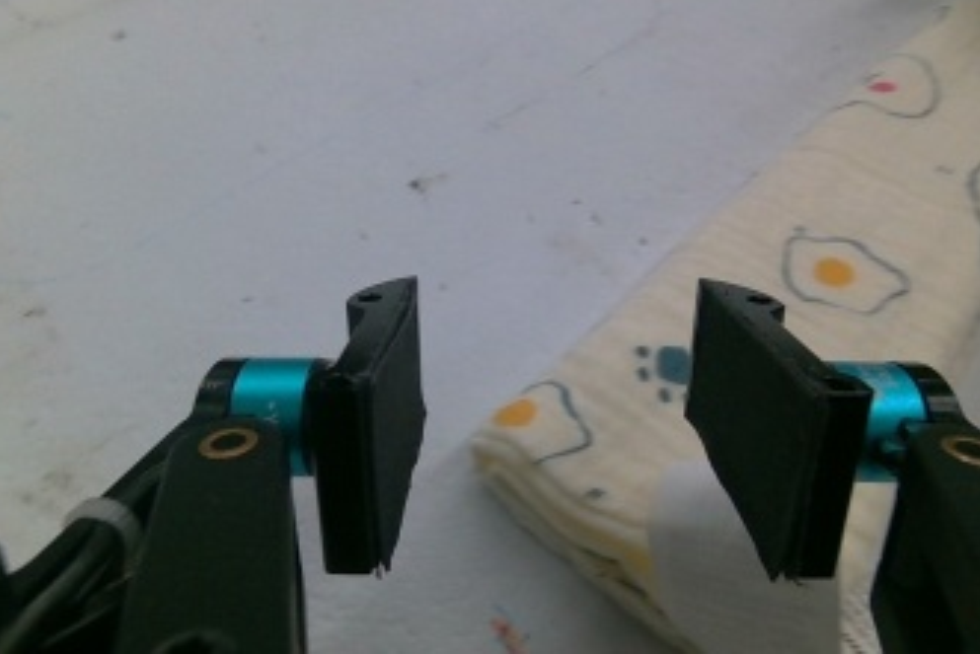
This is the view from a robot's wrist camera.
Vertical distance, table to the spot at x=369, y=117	0.0 in
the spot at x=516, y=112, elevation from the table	0.0 in
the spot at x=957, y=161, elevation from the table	0.7 in
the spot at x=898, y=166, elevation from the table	0.7 in
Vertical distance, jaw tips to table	2.0 in
